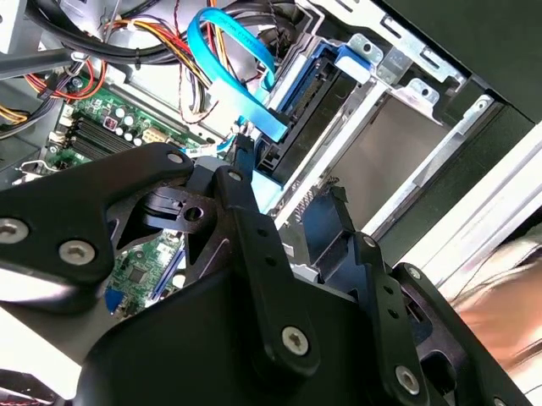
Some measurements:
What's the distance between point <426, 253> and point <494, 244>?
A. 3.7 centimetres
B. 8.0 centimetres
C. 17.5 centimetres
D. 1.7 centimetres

B

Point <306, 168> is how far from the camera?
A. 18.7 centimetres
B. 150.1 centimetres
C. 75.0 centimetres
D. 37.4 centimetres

A

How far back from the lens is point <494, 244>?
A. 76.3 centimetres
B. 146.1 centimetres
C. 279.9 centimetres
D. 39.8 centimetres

D

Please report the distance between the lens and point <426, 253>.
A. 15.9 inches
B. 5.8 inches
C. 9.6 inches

A

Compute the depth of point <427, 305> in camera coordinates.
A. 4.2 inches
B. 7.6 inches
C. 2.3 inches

A

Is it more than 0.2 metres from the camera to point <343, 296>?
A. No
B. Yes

A

